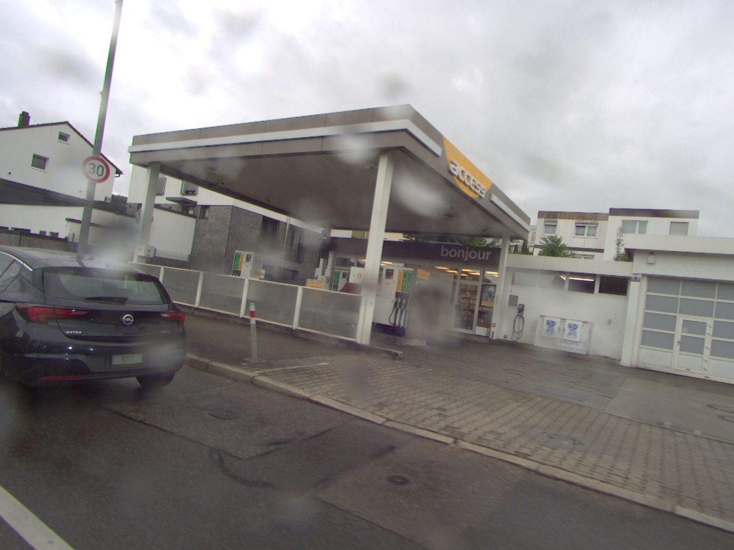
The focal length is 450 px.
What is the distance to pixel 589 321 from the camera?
1662cm

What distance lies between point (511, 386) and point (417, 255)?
12.5 meters

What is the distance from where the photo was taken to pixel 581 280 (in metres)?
18.8

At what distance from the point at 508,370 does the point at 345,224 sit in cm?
1315

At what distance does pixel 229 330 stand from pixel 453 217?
29.8 feet

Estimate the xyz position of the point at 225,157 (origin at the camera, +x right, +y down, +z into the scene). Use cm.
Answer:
(-389, -312, 1282)

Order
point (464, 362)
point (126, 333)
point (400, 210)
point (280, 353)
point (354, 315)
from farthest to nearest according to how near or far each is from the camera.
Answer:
point (400, 210) > point (464, 362) > point (354, 315) > point (280, 353) > point (126, 333)

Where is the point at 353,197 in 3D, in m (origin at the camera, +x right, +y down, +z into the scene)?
(-0.46, -2.66, 16.26)

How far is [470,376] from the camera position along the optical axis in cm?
884

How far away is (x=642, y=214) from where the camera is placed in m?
35.2

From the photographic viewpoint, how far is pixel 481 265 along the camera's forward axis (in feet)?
63.2

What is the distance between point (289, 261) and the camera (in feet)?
96.0

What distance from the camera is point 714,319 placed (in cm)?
1436

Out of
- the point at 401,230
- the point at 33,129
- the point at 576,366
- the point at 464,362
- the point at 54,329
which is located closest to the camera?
the point at 54,329

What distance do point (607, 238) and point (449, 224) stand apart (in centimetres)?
2457

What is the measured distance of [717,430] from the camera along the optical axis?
22.5ft

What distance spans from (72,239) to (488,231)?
1881 centimetres

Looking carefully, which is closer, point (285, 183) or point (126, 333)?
point (126, 333)

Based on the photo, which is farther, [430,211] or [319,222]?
[319,222]

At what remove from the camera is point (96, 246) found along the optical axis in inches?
888

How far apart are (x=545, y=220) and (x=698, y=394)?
31.9m

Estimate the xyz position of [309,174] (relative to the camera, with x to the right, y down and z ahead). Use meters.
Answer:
(-1.75, -2.98, 14.16)

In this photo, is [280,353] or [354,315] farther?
[354,315]
